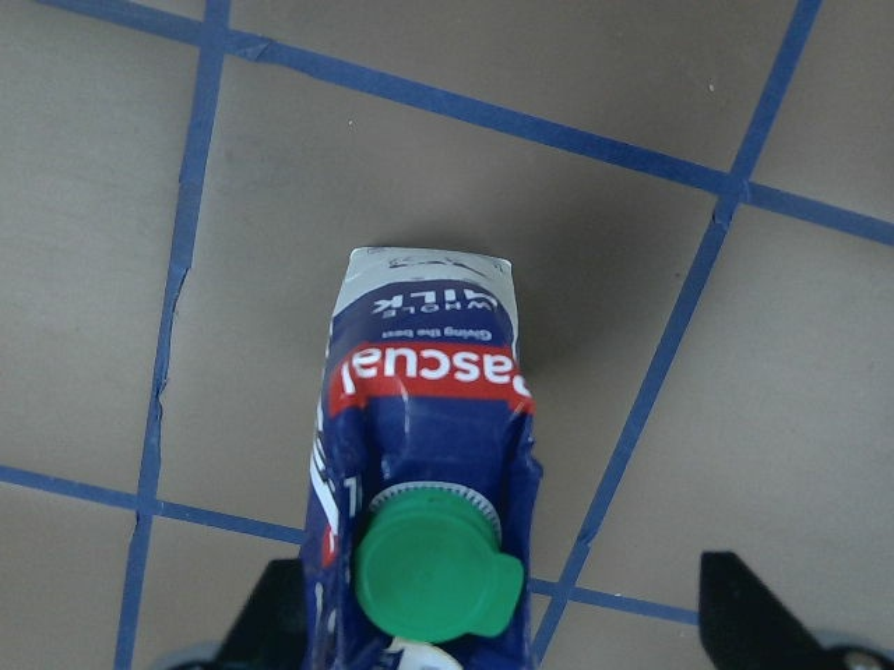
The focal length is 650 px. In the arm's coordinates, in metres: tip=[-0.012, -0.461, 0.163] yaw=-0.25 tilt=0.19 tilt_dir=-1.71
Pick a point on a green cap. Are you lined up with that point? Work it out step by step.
Green cap: pixel (428, 575)
Spot straight below the gripper: (497, 568)
Offset right in the image ~ -0.015 m
Offset up in the image ~ 0.016 m
Image right, in the arm's axes = (cos(yaw), sin(yaw)) = (cos(-0.25), sin(-0.25)) = (0.969, -0.247)
Image up, in the arm's axes = (-sin(yaw), cos(yaw)) = (0.247, 0.969)
Move = offset right * image right + offset up * image up = -0.015 * (0.969, -0.247) + 0.016 * (0.247, 0.969) = (-0.011, 0.019) m
Goal = tip + move = (-0.012, -0.461) + (-0.011, 0.019) = (-0.023, -0.442) m
Length of the move = sqrt((-0.011)**2 + 0.019**2) = 0.022 m
Lined up (within 0.02 m)? 0.022 >= 0.02, so no
